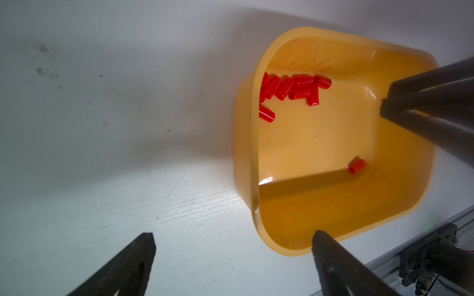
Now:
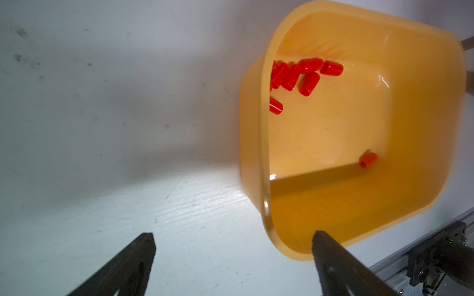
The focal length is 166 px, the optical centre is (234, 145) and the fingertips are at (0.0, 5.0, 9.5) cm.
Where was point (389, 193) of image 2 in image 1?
[375, 196]
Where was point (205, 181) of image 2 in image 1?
[203, 181]
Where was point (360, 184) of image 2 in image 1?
[349, 188]
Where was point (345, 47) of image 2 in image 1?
[331, 64]
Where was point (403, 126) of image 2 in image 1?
[389, 135]
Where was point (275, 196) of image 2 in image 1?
[268, 198]
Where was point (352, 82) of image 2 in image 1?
[340, 94]
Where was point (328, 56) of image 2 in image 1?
[317, 70]
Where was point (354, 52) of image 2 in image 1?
[341, 67]
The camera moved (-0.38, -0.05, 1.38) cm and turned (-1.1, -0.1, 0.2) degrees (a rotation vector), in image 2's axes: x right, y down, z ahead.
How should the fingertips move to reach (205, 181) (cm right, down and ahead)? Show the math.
In image 1: (203, 181)
Lens distortion: small
With the camera's turn undone = (203, 181) rotated by (1.1, 0.1, -0.2) degrees = (204, 178)
Parallax in y = 178 - 181 = -3 px, too small to triangulate
Depth ~ 15.4 cm
Right of the camera ~ -2.7 cm
Down from the camera ~ 3.1 cm
Offset = (right, down, depth) - fingertips = (-2.7, 3.1, 15.4) - (0.0, 5.0, 9.5) = (-2.7, -1.9, 5.9) cm
Between the fingers? no
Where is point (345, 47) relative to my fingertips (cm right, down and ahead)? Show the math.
In image 1: (331, 64)
Lens distortion: small
With the camera's turn undone = (331, 64) rotated by (1.1, 0.1, -0.2) degrees = (332, 60)
Parallax in x = 332 - 345 = -13 px
Pixels from centre = 332 - 234 = 98 px
Depth = (focal length * move right - pixels from centre * move ahead) / parallax = (166 * (-0.38) - 98 * 1.38) / (-13) = (-63.08 - 135.24) / (-13) = -198.32 / (-13) = 15.3 cm
Right of the camera ~ 10.2 cm
Down from the camera ~ -8.5 cm
Offset = (right, down, depth) - fingertips = (10.2, -8.5, 15.3) - (0.0, 5.0, 9.5) = (10.2, -13.5, 5.8) cm
Between the fingers? no
